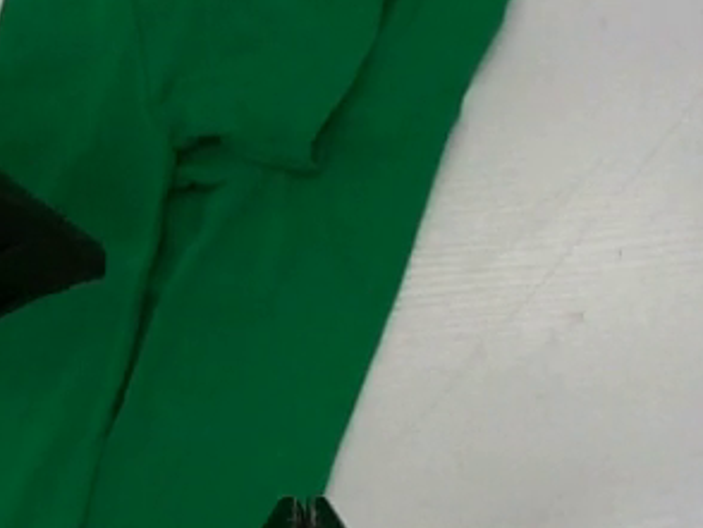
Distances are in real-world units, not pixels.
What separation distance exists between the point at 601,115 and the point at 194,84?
18.0 cm

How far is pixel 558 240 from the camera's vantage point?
41.2 centimetres

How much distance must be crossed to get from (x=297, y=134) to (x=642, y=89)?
0.148 m

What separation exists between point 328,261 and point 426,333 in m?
0.054

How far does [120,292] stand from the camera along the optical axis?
1.406 ft

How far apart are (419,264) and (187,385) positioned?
0.384ft

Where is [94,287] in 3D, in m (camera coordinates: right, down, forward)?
(-0.119, 0.011, 0.431)

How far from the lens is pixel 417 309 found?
1.367 ft

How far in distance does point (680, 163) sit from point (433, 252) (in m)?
0.109

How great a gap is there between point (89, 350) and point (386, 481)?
148mm

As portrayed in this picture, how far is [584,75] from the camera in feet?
1.374

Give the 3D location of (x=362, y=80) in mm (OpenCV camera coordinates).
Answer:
(4, -80, 427)

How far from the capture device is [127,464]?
16.52 inches

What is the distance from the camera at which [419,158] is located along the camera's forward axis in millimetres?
417

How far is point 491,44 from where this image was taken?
427 millimetres

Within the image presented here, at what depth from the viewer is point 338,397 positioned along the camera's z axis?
1.355 feet

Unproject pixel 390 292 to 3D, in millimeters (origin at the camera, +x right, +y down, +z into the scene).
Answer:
(17, 13, 416)

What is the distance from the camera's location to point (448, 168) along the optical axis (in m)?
0.422
